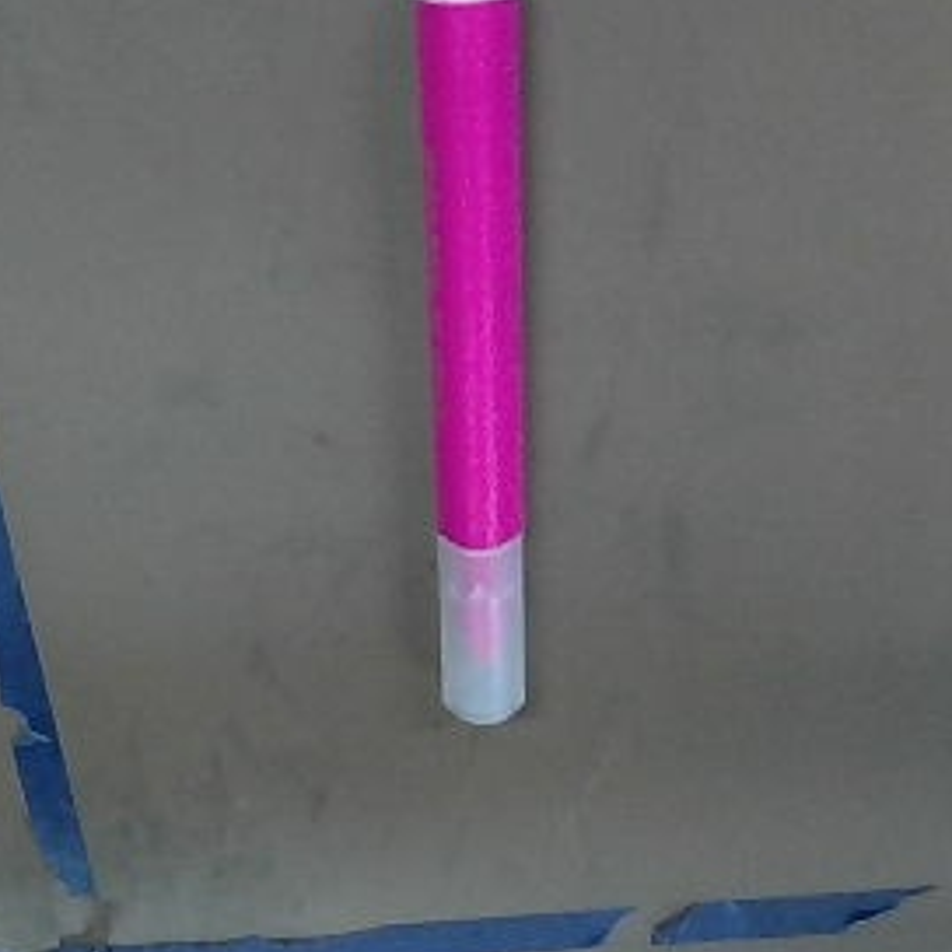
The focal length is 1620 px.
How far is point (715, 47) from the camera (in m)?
0.26
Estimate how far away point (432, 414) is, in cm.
28.8
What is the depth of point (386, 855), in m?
0.33
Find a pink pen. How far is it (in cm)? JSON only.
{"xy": [470, 8], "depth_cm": 24.7}
